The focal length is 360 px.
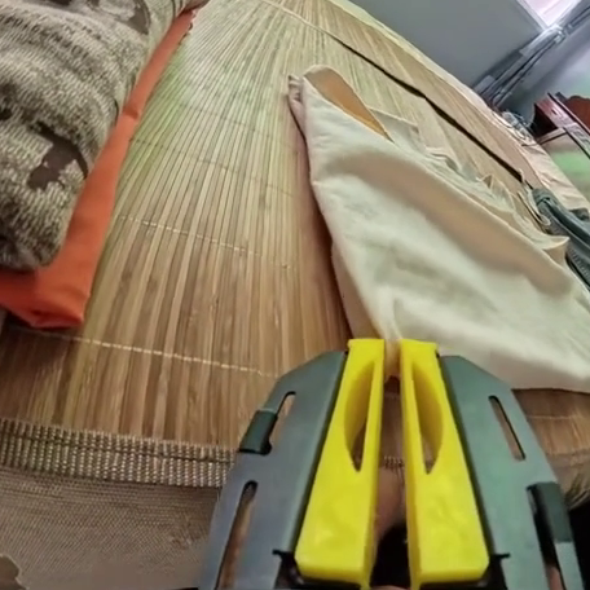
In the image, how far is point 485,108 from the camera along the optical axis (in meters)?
1.585

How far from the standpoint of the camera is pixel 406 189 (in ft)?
1.037

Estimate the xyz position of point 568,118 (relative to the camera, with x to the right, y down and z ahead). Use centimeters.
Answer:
(152.3, -113.4, 164.3)

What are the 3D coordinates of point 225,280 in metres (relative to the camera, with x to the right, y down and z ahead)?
(-0.036, -0.008, 0.191)

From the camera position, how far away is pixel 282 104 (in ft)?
1.199

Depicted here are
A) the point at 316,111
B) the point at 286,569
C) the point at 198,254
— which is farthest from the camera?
the point at 316,111

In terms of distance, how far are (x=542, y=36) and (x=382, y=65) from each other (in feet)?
7.189

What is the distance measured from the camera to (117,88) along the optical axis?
5.73 inches

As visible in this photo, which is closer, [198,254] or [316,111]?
[198,254]

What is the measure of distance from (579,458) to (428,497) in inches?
13.42

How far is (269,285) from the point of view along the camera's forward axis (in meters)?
0.204

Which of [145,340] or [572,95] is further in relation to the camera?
[572,95]

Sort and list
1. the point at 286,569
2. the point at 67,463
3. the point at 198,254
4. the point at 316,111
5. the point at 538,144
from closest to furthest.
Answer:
1. the point at 286,569
2. the point at 67,463
3. the point at 198,254
4. the point at 316,111
5. the point at 538,144

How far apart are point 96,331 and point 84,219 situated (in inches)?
1.89

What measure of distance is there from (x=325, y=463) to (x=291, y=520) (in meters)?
0.016

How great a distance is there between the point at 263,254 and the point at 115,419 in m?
0.122

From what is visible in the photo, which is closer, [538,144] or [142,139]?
[142,139]

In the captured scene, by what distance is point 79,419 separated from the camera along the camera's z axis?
0.395 feet

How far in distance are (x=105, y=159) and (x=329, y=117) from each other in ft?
0.745

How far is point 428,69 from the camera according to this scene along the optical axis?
122.7 centimetres

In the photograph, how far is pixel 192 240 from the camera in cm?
19.8

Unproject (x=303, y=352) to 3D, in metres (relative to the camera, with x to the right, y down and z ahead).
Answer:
(0.004, 0.029, 0.187)

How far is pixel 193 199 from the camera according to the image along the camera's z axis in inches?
8.52
